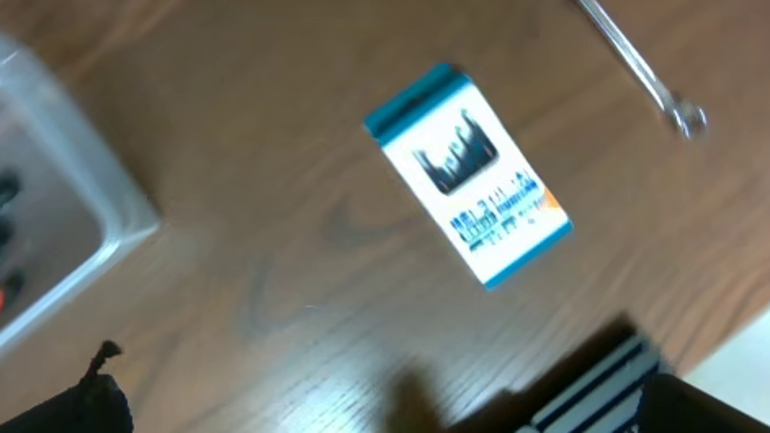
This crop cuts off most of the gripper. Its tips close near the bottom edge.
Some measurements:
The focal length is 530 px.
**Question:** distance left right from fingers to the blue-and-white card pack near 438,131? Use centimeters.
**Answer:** My estimate is 4.0 cm right.

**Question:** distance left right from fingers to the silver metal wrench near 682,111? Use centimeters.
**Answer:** My estimate is 21.9 cm right.

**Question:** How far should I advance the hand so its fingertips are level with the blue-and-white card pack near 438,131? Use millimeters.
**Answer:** 284 mm.

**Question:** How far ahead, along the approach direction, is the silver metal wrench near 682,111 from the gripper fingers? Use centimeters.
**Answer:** Approx. 31.2 cm.

